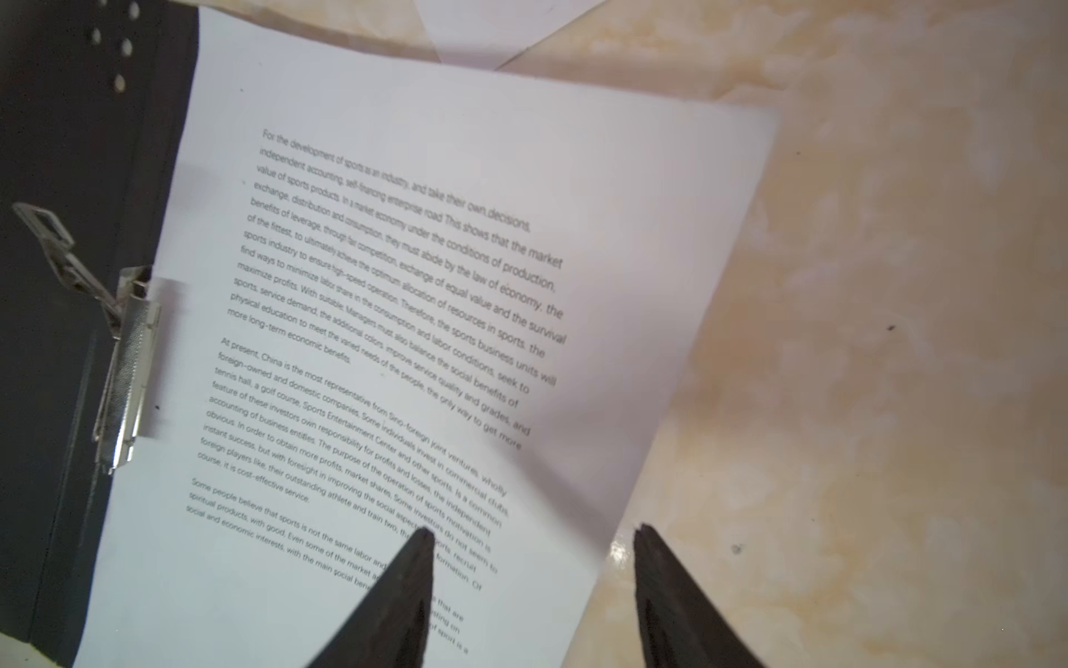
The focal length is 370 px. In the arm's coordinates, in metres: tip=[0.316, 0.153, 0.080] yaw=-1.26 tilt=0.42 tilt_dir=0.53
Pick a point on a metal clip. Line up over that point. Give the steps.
Metal clip: pixel (124, 371)
Spot straight below the gripper: (541, 455)
Error right in the picture ≈ -0.166 m
Error up in the picture ≈ 0.035 m
Picture right, in the arm's axes = (cos(yaw), sin(yaw)) = (cos(-1.26), sin(-1.26)) = (0.306, -0.952)
Picture up, in the arm's axes = (-sin(yaw), cos(yaw)) = (0.952, 0.306)
Move = error right · picture right + error up · picture up = -0.166 · (0.306, -0.952) + 0.035 · (0.952, 0.306) = (-0.017, 0.169) m
Target = tip + move = (0.316, 0.153) + (-0.017, 0.169) = (0.299, 0.322) m
Length of the move = √((-0.017)² + 0.169²) = 0.170 m
Lined up to begin with (within 0.02 m)? 0.170 ≥ 0.02, so no
